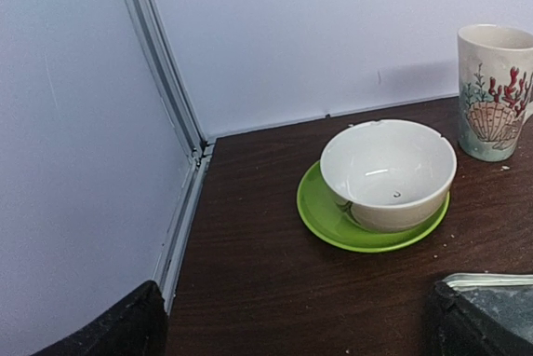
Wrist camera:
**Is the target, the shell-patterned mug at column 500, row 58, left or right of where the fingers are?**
right

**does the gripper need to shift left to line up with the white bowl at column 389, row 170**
No.

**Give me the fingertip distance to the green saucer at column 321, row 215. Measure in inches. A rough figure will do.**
8

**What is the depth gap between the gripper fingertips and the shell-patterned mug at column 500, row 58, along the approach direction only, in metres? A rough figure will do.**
0.19

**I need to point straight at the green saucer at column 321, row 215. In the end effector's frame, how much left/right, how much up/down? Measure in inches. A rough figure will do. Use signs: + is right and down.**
(1, 4)

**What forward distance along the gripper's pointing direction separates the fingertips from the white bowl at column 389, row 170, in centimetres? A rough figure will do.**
20

